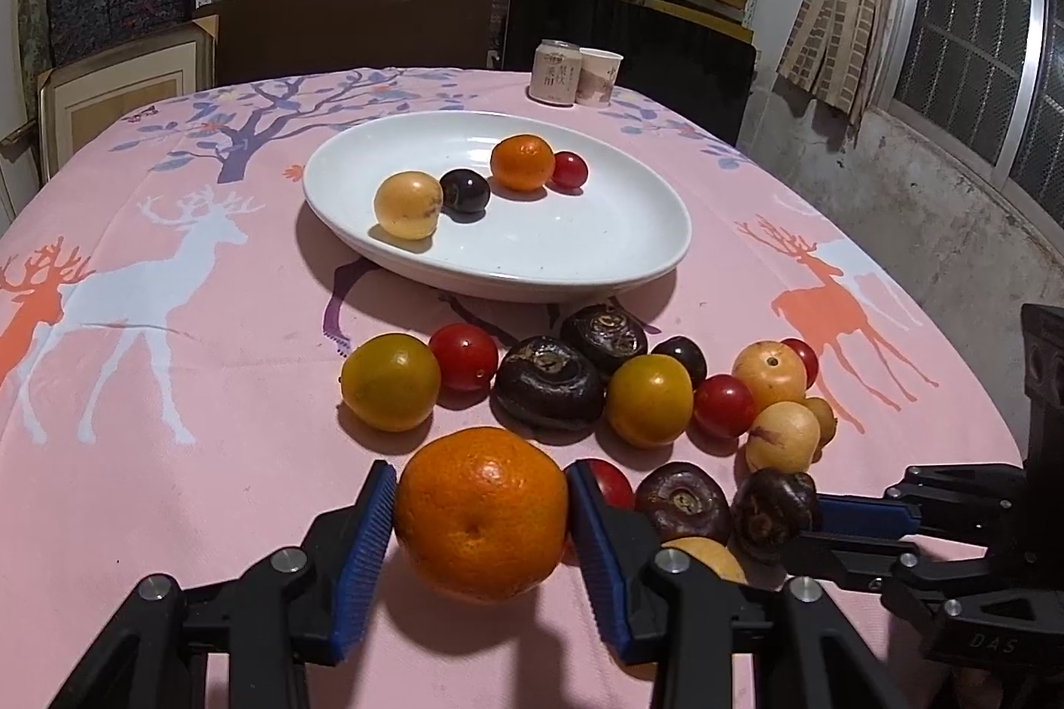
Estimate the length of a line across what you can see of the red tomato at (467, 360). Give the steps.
Physical span: about 3.0 cm
Edges: (455, 323), (478, 392)
Span in pixels = sqrt((478 - 455)^2 + (392 - 323)^2) = 73 px
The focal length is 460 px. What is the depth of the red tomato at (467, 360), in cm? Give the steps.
Distance = focal length * physical span / span in pixels = 460 * 3.0 / 73 = 18.9 cm
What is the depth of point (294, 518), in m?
0.15
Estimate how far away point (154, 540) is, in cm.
12.6
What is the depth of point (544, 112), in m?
0.54
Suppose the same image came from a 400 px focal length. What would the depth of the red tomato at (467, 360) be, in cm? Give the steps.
Distance = focal length * physical span / span in pixels = 400 * 3.0 / 73 = 16.4 cm
